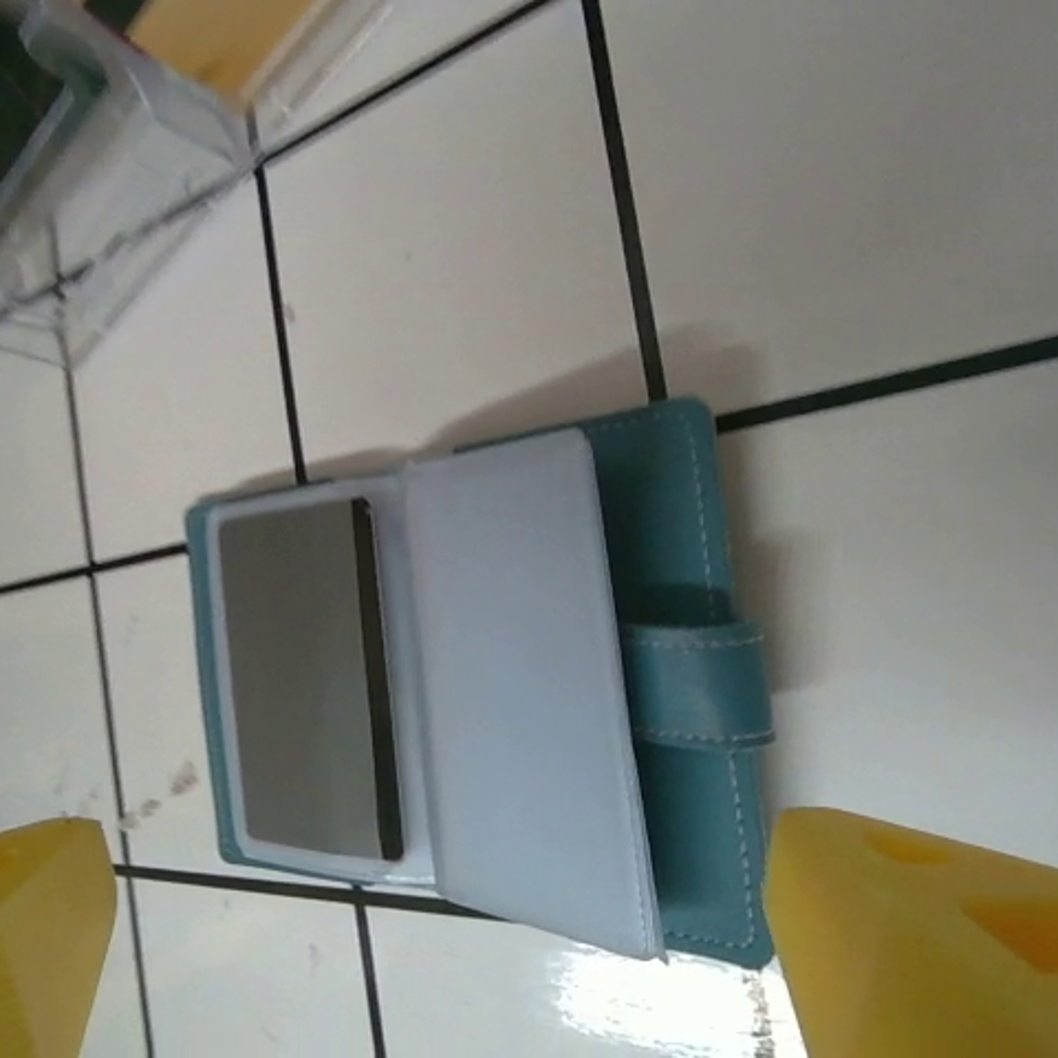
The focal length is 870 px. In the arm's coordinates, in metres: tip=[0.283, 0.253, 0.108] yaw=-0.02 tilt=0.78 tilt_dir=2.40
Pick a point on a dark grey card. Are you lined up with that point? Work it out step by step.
Dark grey card: pixel (311, 673)
Spot straight below the gripper: (689, 737)
Offset right in the image: about -0.097 m
Offset up in the image: about 0.004 m
Image right, in the arm's axes = (cos(yaw), sin(yaw)) = (cos(-0.02), sin(-0.02)) = (1.000, -0.020)
Image up, in the arm's axes = (-sin(yaw), cos(yaw)) = (0.020, 1.000)
Move = offset right * image right + offset up * image up = -0.097 * (1.000, -0.020) + 0.004 * (0.020, 1.000) = (-0.097, 0.006) m
New position = tip + move = (0.283, 0.253) + (-0.097, 0.006) = (0.186, 0.259) m
Distance to move = sqrt((-0.097)^2 + 0.006^2) = 0.097 m
Lined up (within 0.02 m)? 0.097 >= 0.02, so no
